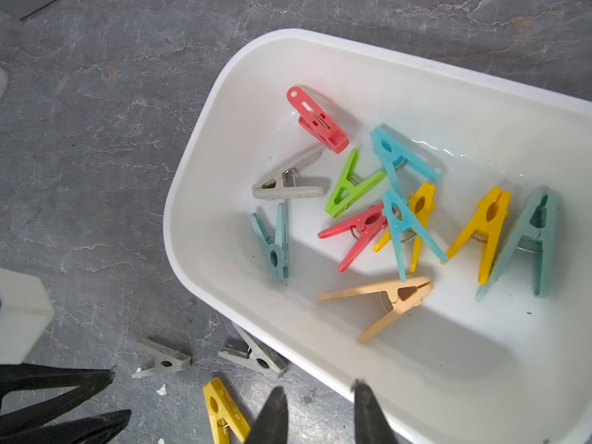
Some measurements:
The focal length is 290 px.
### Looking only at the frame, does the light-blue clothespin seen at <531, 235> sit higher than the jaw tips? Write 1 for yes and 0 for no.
1

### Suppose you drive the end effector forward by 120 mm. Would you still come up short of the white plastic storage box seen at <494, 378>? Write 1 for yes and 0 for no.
0

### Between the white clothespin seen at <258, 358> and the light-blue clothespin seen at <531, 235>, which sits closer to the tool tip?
the white clothespin

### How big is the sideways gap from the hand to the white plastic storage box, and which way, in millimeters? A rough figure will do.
right: 109 mm

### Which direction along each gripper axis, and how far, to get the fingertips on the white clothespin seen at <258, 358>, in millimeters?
left: 43 mm, down: 85 mm, forward: 97 mm

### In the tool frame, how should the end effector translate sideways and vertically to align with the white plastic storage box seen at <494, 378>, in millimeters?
right: 109 mm, down: 62 mm

